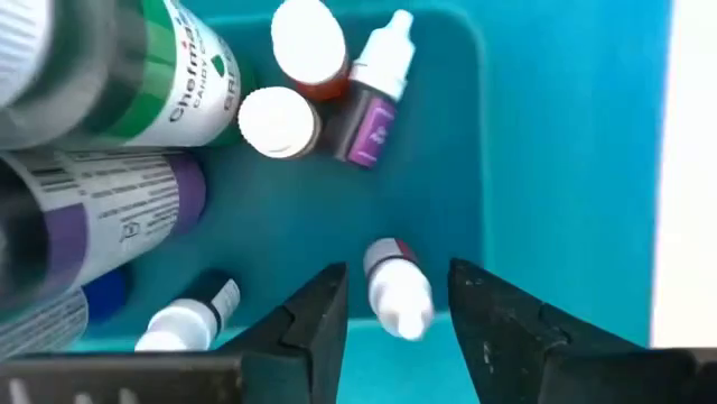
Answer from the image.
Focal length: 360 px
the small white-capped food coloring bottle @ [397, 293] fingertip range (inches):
1.0
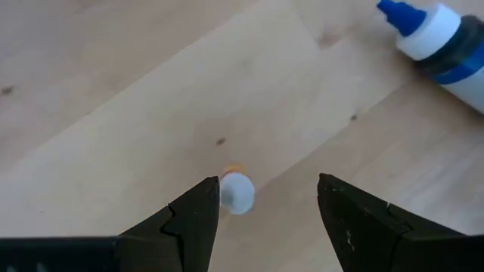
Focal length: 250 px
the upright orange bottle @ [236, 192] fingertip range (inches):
0.6
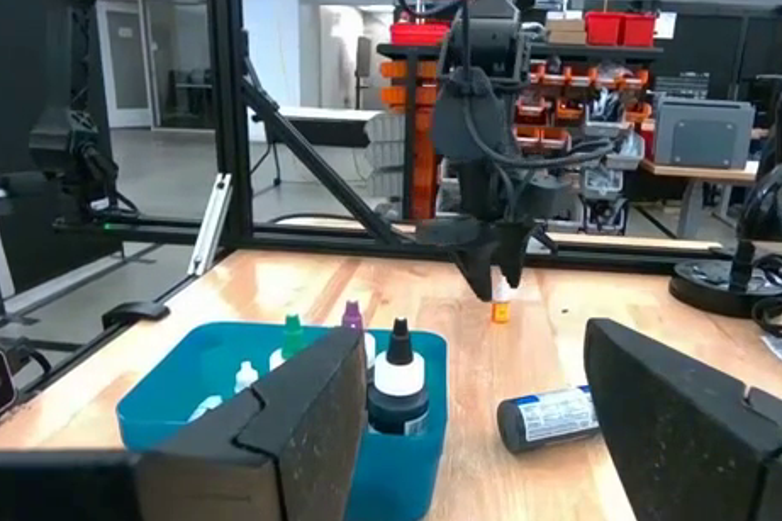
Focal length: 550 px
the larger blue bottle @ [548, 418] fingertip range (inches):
11.7
